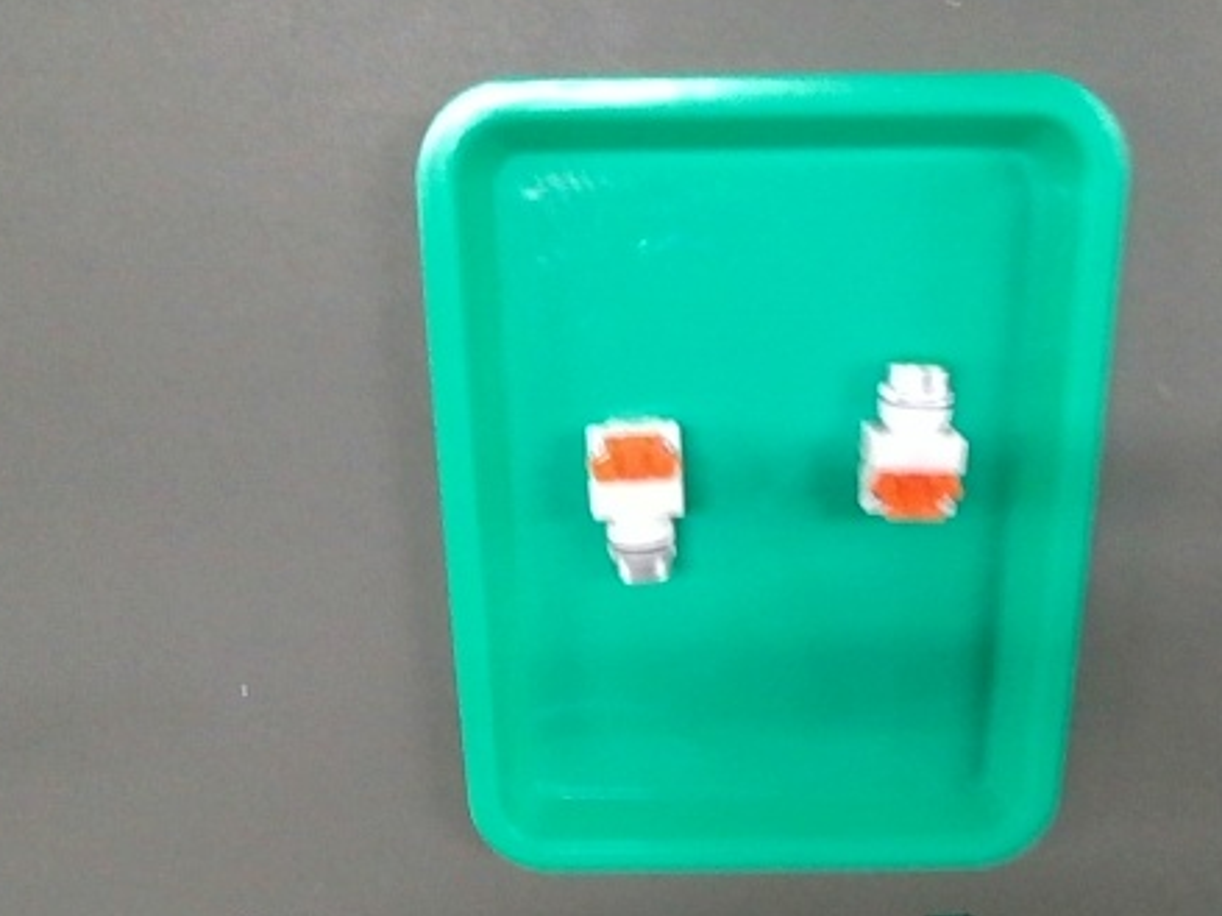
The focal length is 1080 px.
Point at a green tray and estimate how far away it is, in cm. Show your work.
Location: (755, 235)
Edge pixels: (772, 76), (772, 870)
Size in pixels = 870 - 76 = 794 px
Real size: about 33.2 cm
Distance = focal length * real size / size in pixels = 1080 * 33.2 / 794 = 45.2 cm
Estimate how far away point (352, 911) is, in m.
0.533
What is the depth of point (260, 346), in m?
0.443
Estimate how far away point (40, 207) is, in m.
0.425
